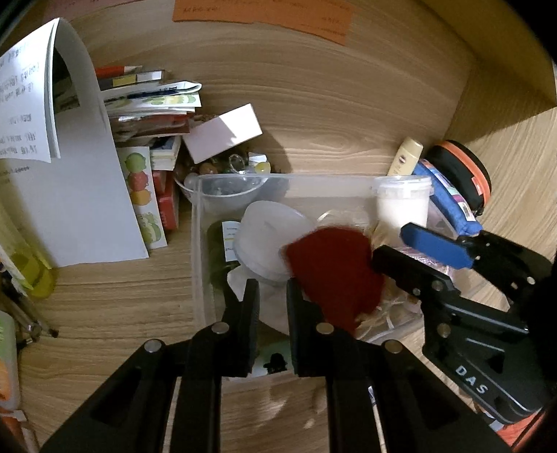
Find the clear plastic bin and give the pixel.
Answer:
(199, 248)

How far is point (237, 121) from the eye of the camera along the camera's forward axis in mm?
188

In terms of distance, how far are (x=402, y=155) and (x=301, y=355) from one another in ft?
1.260

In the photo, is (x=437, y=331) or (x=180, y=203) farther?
(x=180, y=203)

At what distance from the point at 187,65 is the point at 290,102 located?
0.446 ft

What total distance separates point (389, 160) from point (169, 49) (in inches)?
15.81

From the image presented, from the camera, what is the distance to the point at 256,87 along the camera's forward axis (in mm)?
228

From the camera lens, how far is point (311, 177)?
20.4 centimetres

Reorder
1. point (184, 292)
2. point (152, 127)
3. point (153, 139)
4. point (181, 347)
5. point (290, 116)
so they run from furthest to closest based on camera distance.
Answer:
point (290, 116), point (184, 292), point (153, 139), point (152, 127), point (181, 347)

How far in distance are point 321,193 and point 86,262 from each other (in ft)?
0.864

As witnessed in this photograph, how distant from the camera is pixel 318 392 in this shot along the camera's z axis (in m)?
0.138

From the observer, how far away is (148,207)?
0.560 feet

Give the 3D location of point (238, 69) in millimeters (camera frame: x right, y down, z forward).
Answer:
(-45, -179, 206)

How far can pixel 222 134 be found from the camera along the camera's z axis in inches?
7.51

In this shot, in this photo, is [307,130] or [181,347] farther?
[307,130]

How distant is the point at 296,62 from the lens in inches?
8.51

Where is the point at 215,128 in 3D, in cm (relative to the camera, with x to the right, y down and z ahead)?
(-5.7, -9.0, 18.6)

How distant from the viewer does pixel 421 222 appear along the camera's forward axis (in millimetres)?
179
